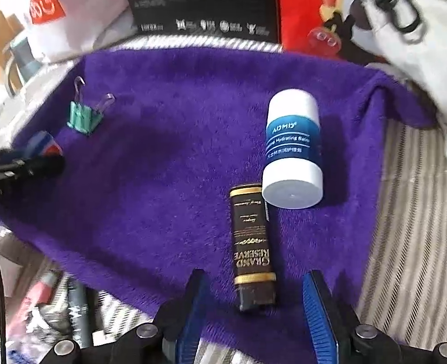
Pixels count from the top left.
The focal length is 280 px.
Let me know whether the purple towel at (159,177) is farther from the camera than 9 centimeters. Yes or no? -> Yes.
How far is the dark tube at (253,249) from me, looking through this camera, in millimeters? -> 155
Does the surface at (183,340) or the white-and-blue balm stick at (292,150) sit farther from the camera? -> white-and-blue balm stick at (292,150)
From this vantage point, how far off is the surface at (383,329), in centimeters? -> 12.7
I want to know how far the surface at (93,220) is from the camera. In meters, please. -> 0.202
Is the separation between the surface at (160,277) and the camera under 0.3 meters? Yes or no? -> Yes.
